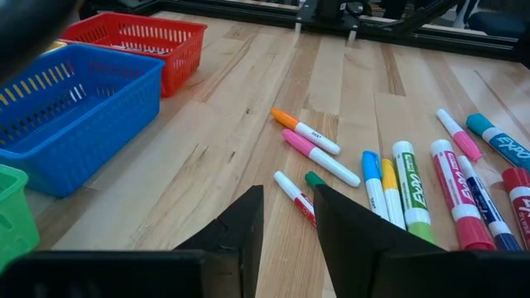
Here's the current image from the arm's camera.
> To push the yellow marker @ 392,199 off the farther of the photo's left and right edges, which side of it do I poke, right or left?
Right
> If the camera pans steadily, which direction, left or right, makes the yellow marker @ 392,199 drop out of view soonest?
Left
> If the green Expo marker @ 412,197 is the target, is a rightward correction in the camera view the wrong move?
No
